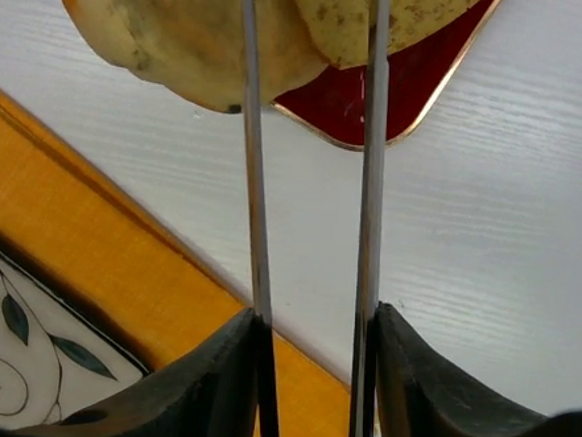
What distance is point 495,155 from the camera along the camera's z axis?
0.241m

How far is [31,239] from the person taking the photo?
258 mm

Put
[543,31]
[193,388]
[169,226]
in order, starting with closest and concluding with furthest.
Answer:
1. [193,388]
2. [543,31]
3. [169,226]

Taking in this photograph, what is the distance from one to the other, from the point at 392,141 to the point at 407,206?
0.034 metres

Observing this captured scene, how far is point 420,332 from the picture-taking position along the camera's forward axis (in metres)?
0.265

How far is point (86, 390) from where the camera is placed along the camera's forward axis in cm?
27.3

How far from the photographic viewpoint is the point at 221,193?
10.10 inches

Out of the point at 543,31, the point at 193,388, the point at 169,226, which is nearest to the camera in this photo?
the point at 193,388

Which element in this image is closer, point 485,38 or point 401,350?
point 401,350

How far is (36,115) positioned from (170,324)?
0.117 metres

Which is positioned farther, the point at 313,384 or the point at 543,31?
the point at 313,384

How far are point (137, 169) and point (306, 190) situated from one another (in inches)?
3.19

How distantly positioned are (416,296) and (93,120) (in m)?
0.177

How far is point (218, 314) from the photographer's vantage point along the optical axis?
10.47 inches

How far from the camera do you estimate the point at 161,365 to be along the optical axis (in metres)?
0.270

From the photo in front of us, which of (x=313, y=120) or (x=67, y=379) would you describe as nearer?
(x=313, y=120)

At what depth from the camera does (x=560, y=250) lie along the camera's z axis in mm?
249

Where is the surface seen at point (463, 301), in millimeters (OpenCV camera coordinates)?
(89, 43, 259)

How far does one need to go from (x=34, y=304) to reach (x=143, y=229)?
64mm

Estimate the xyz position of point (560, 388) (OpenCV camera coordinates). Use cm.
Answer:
(14.6, 9.2, 26.6)

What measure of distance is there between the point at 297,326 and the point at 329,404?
0.047 metres

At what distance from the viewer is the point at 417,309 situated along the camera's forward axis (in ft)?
0.860

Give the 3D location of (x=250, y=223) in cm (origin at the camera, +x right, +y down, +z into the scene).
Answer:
(-1.9, 0.3, 25.8)
